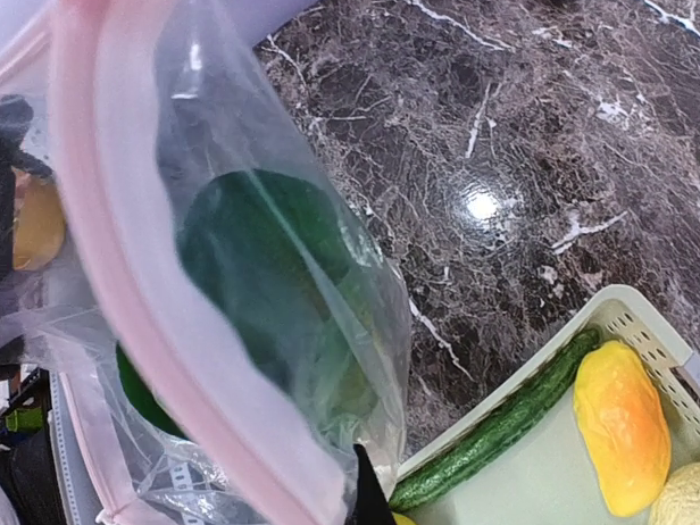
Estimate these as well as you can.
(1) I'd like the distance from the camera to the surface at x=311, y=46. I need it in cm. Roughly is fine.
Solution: Roughly 46cm.
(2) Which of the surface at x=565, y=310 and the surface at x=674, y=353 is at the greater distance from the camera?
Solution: The surface at x=565, y=310.
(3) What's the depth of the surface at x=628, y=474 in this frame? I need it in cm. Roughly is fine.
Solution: Roughly 17cm.
